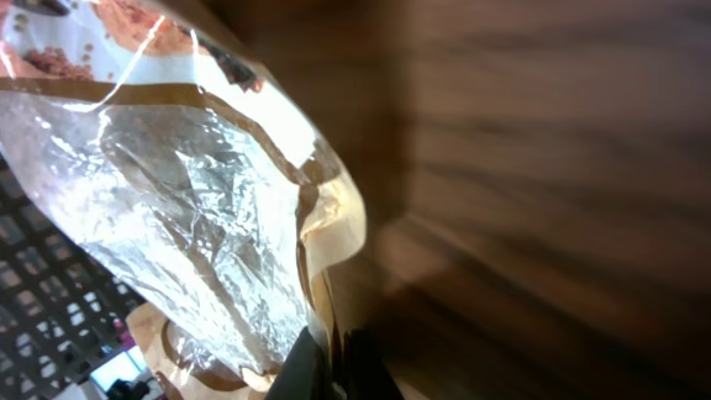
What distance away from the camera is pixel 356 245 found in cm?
7.5

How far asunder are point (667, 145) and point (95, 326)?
536mm

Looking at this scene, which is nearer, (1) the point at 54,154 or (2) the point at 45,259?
(1) the point at 54,154

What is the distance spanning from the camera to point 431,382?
3.17 inches

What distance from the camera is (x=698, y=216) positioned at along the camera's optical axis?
1.35 inches

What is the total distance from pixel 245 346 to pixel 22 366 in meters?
0.432

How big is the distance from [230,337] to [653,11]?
114mm

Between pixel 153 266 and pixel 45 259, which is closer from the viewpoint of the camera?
pixel 153 266

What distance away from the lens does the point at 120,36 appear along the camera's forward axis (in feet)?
0.302

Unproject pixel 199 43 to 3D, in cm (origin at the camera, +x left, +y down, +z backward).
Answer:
(3.2, -3.2, -8.2)

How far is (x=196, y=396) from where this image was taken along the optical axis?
0.432ft

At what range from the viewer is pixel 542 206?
45mm

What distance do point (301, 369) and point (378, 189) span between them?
3.4 centimetres

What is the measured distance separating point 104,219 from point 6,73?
49mm

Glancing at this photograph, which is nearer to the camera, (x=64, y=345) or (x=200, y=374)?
(x=200, y=374)

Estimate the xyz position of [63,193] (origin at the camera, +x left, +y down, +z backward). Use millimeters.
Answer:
(80, -2, -107)

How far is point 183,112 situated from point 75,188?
43mm

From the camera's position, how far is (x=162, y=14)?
0.085 metres

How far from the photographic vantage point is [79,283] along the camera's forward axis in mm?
418

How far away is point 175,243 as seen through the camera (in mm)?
103

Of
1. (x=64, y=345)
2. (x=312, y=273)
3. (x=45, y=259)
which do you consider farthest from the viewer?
(x=64, y=345)

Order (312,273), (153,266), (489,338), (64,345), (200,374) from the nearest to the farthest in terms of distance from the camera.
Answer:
(489,338)
(312,273)
(153,266)
(200,374)
(64,345)

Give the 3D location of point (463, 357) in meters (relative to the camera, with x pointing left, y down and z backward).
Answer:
(-0.018, 0.027, -0.069)
